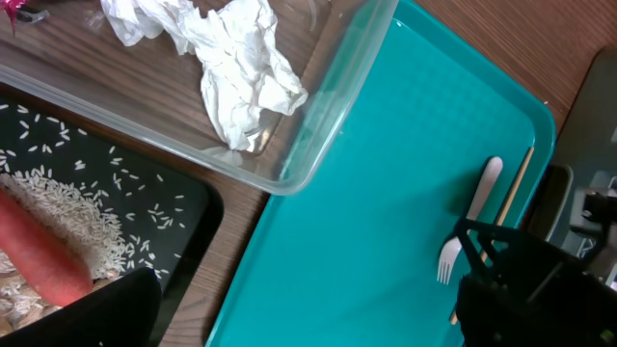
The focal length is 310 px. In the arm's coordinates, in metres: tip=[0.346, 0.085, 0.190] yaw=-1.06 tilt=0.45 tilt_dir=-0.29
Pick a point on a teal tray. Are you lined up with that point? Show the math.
Teal tray: pixel (335, 285)
Going straight down, the gripper lands at: (235, 179)
Offset right in the picture: about 0.100 m
Offset up in the picture: about -0.118 m
Picture right, in the arm's axes = (cos(yaw), sin(yaw)) = (cos(-1.06), sin(-1.06)) = (0.489, -0.872)
Picture up, in the arm's axes = (-sin(yaw), cos(yaw)) = (0.872, 0.489)
Move = offset right * picture right + offset up * picture up = 0.100 * (0.489, -0.872) + (-0.118) * (0.872, 0.489) = (-0.054, -0.145) m
Goal = tip + move = (0.346, 0.085) + (-0.054, -0.145) = (0.292, -0.060) m
Length of the move = sqrt((-0.054)^2 + (-0.145)^2) = 0.155 m
Lined up (within 0.02 m)? 0.155 >= 0.02, so no
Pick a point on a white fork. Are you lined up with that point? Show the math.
White fork: pixel (450, 250)
Going straight down, the gripper lands at: (235, 179)
Offset right in the picture: about 0.242 m
Offset up in the picture: about -0.092 m
Picture right, in the arm's axes = (cos(yaw), sin(yaw)) = (cos(-1.06), sin(-1.06)) = (0.489, -0.872)
Picture up, in the arm's axes = (-sin(yaw), cos(yaw)) = (0.872, 0.489)
Move = offset right * picture right + offset up * picture up = 0.242 * (0.489, -0.872) + (-0.092) * (0.872, 0.489) = (0.038, -0.256) m
Goal = tip + move = (0.346, 0.085) + (0.038, -0.256) = (0.384, -0.171) m
Length of the move = sqrt(0.038^2 + (-0.256)^2) = 0.259 m
Lined up (within 0.02 m)? 0.259 >= 0.02, so no
